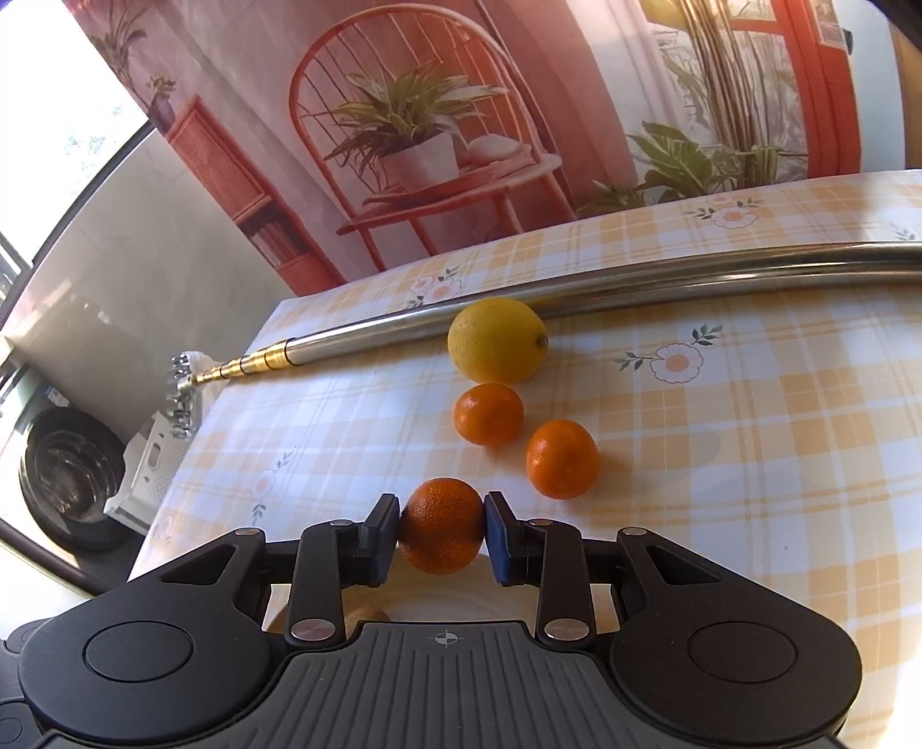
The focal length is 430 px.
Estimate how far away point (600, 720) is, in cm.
3.9
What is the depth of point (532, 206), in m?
0.651
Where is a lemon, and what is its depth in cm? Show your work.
Position in the image: (497, 340)
Edges: (447, 336), (548, 346)
Size in pixels = √((548 - 447)² + (346 - 336)²) = 101 px
True size ≈ 6.1 cm
Distance from the camera = focal length · true size / size in pixels = 430 · 6.1 / 101 = 26.0 cm
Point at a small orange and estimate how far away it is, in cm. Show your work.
Position in the image: (442, 525)
Edges: (436, 574), (449, 477)
Size in pixels = √((449 - 436)² + (574 - 477)²) = 98 px
True size ≈ 3.1 cm
Distance from the camera = focal length · true size / size in pixels = 430 · 3.1 / 98 = 13.6 cm
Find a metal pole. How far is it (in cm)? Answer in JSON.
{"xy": [662, 276], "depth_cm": 23.0}
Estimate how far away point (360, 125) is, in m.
0.607
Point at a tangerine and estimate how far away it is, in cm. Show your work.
Position in the image: (488, 414)
Edges: (453, 409), (523, 420)
Size in pixels = √((523 - 453)² + (420 - 409)²) = 71 px
True size ≈ 4.0 cm
Distance from the camera = focal length · true size / size in pixels = 430 · 4.0 / 71 = 24.2 cm
